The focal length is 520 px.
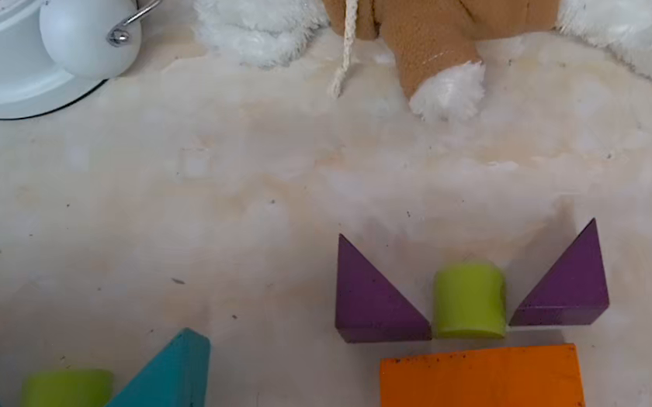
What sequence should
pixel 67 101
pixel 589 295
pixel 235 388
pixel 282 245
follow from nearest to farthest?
1. pixel 589 295
2. pixel 235 388
3. pixel 282 245
4. pixel 67 101

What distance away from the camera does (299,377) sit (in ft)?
0.813

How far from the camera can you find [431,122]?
0.293 metres

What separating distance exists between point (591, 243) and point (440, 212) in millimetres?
80

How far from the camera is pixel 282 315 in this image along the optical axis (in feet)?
0.860

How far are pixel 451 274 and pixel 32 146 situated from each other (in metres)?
0.239

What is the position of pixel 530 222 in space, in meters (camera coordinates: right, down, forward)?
(0.107, 0.009, 0.258)

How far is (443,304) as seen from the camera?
0.238 meters

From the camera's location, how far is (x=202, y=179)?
0.302 meters

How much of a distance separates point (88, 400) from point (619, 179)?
0.276m

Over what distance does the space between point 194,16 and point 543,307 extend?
26.6cm

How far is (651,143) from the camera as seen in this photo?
0.264m

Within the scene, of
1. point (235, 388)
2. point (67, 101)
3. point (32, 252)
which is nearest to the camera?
point (235, 388)

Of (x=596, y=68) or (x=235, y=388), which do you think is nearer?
(x=235, y=388)

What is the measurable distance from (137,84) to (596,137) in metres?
0.265

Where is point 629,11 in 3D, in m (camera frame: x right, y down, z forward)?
(0.156, -0.093, 0.247)

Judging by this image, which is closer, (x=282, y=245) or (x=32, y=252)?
(x=282, y=245)

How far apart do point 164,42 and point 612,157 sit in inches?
10.64

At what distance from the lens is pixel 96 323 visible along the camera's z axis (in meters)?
0.278

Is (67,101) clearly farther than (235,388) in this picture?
Yes

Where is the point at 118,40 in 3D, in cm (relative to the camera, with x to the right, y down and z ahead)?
(-10.2, -7.8, 30.5)

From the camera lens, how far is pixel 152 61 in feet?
1.123

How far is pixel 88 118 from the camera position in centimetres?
33.2
